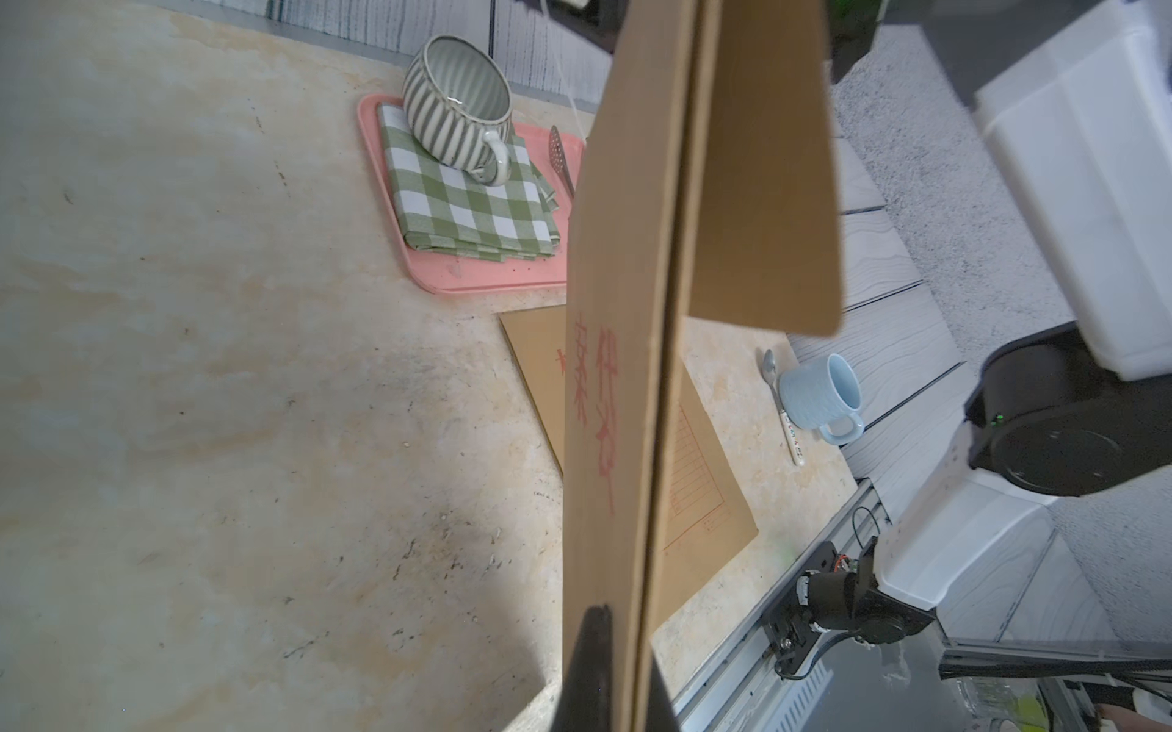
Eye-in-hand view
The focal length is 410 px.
Should the blue cup be moved right or left so that it lands in the horizontal middle of the photo? Left
To get to the striped mug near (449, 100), which way along the depth axis does the blue cup move, closer to the camera or farther from it? Closer
Please state whether the blue cup is down or up from the pink tray near (441, 272) in the image frame. Down
Quick check: is the blue cup more than 20 centimetres wide? (Y/N) N
The blue cup stays put while the pink tray near (441, 272) is moved to it. Is that move closer to the camera or farther from the camera? Farther
Is the 5.3 centimetres opening of the gripper too small for the striped mug? (Y/N) Y
Which side is the blue cup on compared to the striped mug in the image, right or left? Right
one word, left or right: which side of the pink tray near (441, 272) is the blue cup on in the picture? Right
